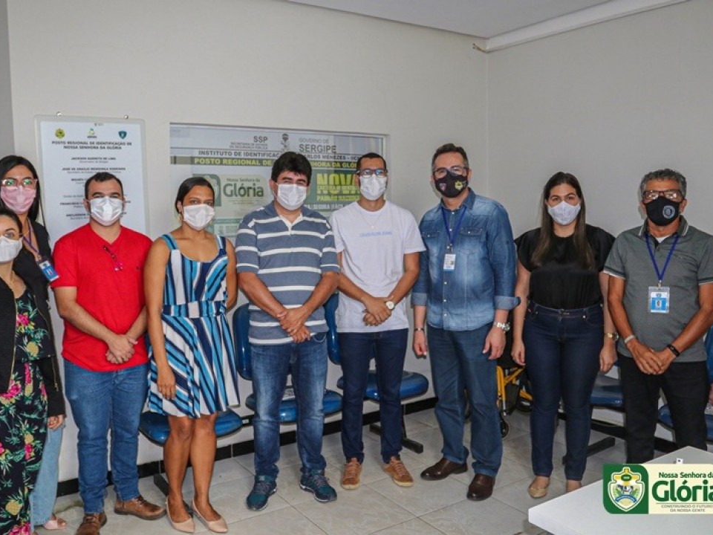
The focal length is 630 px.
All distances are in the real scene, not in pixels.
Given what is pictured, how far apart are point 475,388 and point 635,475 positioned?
1.71 m

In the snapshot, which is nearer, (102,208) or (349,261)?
(102,208)

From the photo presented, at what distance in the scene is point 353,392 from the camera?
133 inches

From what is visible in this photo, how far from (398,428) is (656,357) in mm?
1391

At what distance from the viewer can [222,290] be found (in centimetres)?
289

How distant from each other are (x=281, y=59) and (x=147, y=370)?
6.80 ft

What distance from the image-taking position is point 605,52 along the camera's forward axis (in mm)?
4149

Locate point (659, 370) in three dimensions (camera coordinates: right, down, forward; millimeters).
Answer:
(1365, 463, 2884)

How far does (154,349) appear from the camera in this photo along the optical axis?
2.74 meters

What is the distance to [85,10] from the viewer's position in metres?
3.23

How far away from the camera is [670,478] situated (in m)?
1.57

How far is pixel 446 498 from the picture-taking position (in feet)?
10.9

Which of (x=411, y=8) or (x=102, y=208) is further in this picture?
(x=411, y=8)

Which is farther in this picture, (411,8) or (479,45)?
(479,45)

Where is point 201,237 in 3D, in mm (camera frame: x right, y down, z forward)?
(-717, -139, 2908)

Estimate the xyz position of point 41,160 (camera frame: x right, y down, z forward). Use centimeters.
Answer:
(-159, -54, 316)

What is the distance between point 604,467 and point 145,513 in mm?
2290

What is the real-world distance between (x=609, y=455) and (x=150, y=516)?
2.71 metres

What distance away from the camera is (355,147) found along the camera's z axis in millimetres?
4353

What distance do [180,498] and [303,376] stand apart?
0.81 metres

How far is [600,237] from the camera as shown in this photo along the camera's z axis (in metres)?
3.13

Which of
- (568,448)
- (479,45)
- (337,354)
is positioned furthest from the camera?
(479,45)

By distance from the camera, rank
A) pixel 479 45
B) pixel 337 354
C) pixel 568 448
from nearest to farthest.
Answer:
1. pixel 568 448
2. pixel 337 354
3. pixel 479 45
